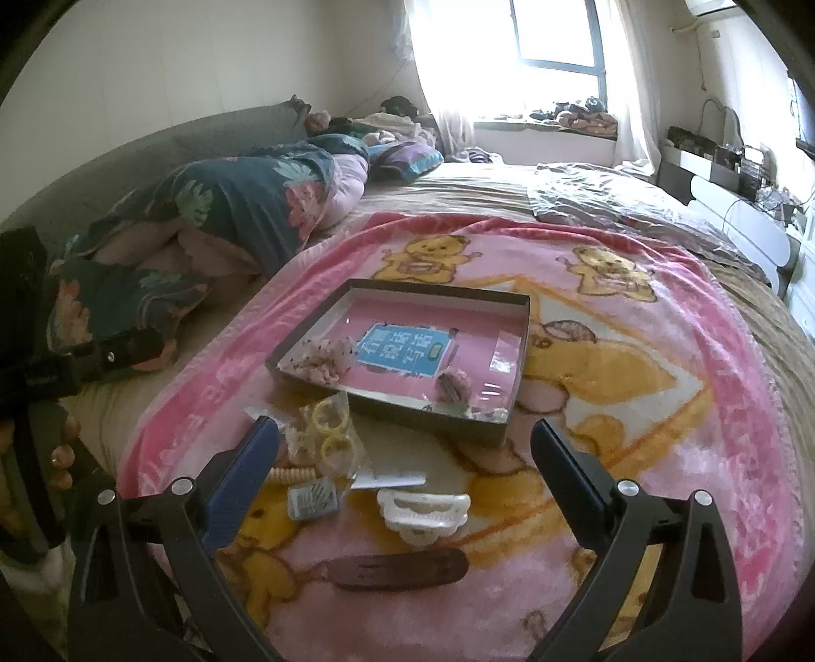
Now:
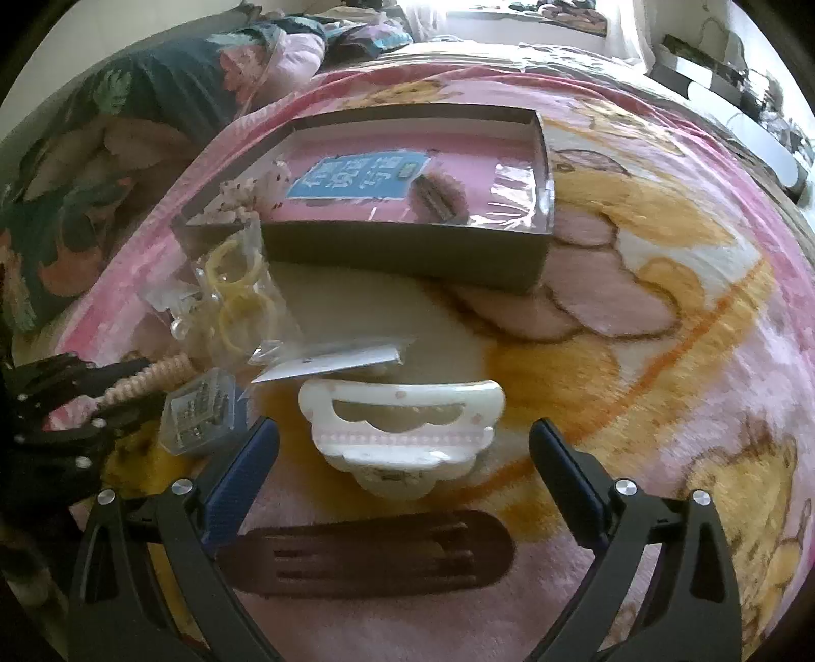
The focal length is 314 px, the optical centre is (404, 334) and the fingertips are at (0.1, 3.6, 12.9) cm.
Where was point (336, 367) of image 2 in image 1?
[395, 485]
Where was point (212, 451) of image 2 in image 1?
[318, 519]
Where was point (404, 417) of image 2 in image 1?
[426, 507]
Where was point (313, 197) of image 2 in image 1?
[371, 363]
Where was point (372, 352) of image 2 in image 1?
[411, 478]
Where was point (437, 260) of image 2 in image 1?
[448, 429]
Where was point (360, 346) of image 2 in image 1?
[404, 473]
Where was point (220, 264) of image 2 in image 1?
[322, 415]
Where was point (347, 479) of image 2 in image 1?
[395, 535]
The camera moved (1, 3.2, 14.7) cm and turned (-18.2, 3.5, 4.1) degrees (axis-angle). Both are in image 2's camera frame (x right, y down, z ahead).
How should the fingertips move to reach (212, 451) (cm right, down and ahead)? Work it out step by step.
Same point in image 1: (318, 519)
Lens distortion: too large to triangulate
Depth by eye ≈ 12.4 cm
Right of the camera ≈ -9.3 cm
Down from the camera ≈ 5.7 cm
From the fingertips = (right, down, depth) − fingertips = (-9.3, 5.7, 12.4) − (0.1, 3.6, 12.9) = (-9.4, 2.1, -0.5) cm
Would the fingertips close on that exact spot? no
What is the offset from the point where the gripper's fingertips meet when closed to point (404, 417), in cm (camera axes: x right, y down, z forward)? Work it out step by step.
Same point in image 1: (426, 507)
Lens distortion: too large to triangulate
Depth by eye ≈ 10.8 cm
Right of the camera = (x − centre x) × depth / focal length = (404 − 404) × 10.8 / 314 = 0.0 cm
Down from the camera = (y − centre y) × depth / focal length = (417 − 334) × 10.8 / 314 = 2.9 cm
From the fingertips = (right, down, depth) − fingertips = (0.0, 2.9, 10.8) − (0.1, 3.6, 12.9) = (-0.1, -0.7, -2.1) cm
Would the fingertips close on that exact spot? maybe
